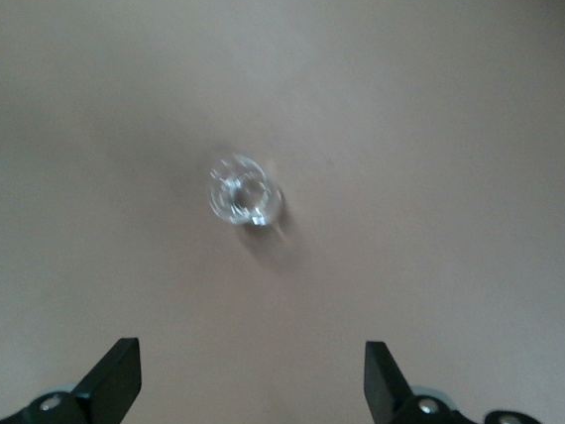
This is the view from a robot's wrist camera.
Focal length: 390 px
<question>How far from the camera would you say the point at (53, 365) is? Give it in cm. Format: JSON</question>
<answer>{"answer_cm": 37.0}</answer>
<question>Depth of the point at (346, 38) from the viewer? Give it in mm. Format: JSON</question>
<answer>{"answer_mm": 335}</answer>
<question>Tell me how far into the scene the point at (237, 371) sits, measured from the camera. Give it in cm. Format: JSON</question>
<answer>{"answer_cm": 32.9}</answer>
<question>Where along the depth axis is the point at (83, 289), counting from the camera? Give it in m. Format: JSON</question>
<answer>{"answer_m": 0.370}</answer>
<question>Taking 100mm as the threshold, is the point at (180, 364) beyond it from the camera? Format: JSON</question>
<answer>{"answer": true}</answer>
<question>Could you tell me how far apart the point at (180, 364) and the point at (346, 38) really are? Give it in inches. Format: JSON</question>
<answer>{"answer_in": 12.7}</answer>
